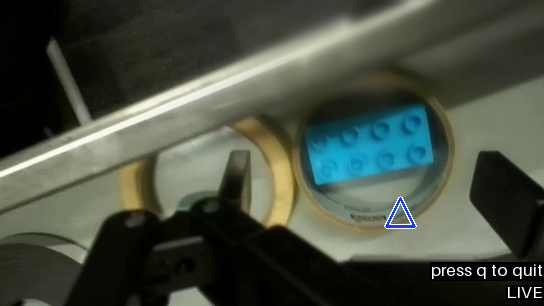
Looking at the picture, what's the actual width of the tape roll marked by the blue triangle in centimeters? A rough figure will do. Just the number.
9
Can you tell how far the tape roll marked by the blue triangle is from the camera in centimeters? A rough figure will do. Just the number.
23
